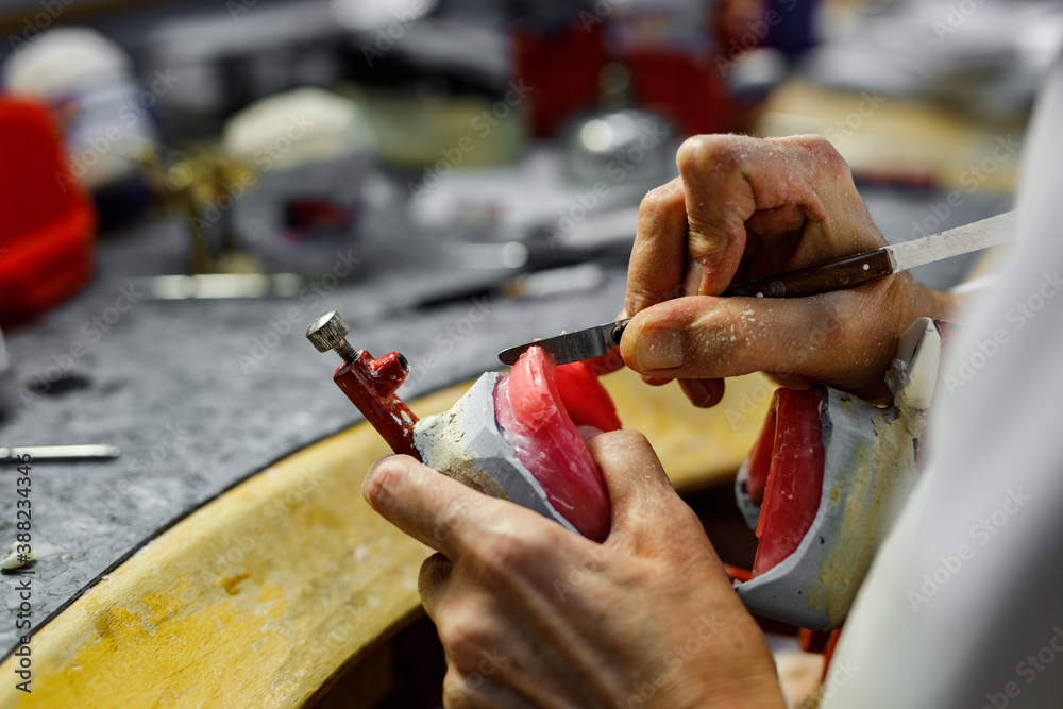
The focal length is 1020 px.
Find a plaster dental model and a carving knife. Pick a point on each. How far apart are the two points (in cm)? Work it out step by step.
Plaster dental model: at (493, 428), depth ~ 28.4 cm
Carving knife: at (800, 283), depth ~ 30.7 cm
Gap across the image ~ 10.1 cm
Depth gap = 30.7 - 28.4 = 2.3 cm
Total distance = sqrt(gap across the image**2 + depth gap**2) = sqrt(10.1**2 + 2.3**2) = 10.4 cm
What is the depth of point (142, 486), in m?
0.37
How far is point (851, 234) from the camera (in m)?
0.32
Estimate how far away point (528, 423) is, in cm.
28.4
